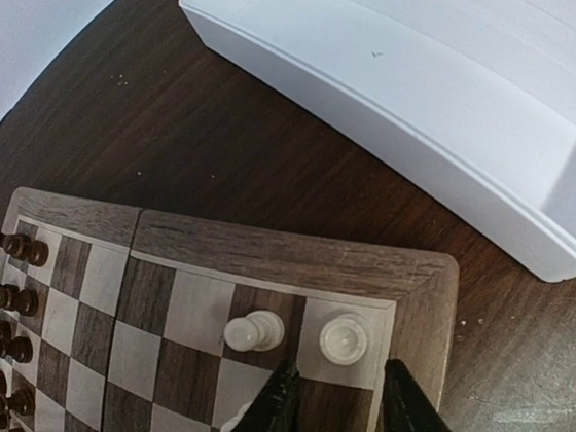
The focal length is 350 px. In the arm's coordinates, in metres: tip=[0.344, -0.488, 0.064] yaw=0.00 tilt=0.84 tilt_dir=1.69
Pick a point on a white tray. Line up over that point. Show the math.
White tray: at (490, 67)
Spot straight below the gripper: (351, 368)
Gap right in the image ≈ 0.080 m
Gap up in the image ≈ 0.147 m
Image right, in the arm's axes = (cos(yaw), sin(yaw)) = (cos(0.00), sin(0.00)) = (1.000, 0.000)
Image up, in the arm's axes = (-sin(yaw), cos(yaw)) = (0.000, 1.000)
Move = gap right * image right + gap up * image up = 0.080 * (1.000, 0.000) + 0.147 * (0.000, 1.000) = (0.080, 0.147) m
Target = tip + move = (0.344, -0.488) + (0.080, 0.147) = (0.424, -0.341) m
Length of the move = sqrt(0.080^2 + 0.147^2) = 0.167 m
Lined up before moving (within 0.02 m)? 0.167 >= 0.02, so no
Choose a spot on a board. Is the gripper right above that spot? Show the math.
Board: at (138, 306)
Spot straight below the gripper: (351, 368)
Gap right in the image ≈ -0.094 m
Gap up in the image ≈ 0.019 m
Image right, in the arm's axes = (cos(yaw), sin(yaw)) = (cos(0.00), sin(0.00)) = (1.000, 0.000)
Image up, in the arm's axes = (-sin(yaw), cos(yaw)) = (0.000, 1.000)
Move = gap right * image right + gap up * image up = -0.094 * (1.000, 0.000) + 0.019 * (0.000, 1.000) = (-0.094, 0.019) m
Target = tip + move = (0.344, -0.488) + (-0.094, 0.019) = (0.250, -0.469) m
Length of the move = sqrt((-0.094)^2 + 0.019^2) = 0.096 m
Lined up (within 0.02 m)? 0.096 >= 0.02, so no
